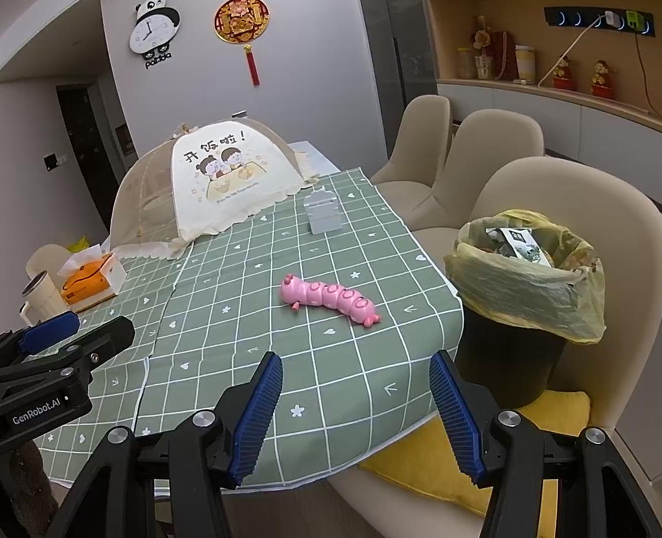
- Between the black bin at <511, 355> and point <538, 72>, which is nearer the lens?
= black bin at <511, 355>
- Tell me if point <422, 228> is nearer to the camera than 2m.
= yes
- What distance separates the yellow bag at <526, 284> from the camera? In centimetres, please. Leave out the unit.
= 30.0
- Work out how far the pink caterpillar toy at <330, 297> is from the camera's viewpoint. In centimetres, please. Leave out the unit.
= 37.8
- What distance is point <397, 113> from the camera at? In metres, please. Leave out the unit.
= 1.788
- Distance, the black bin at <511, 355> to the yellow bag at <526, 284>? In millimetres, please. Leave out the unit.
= 125
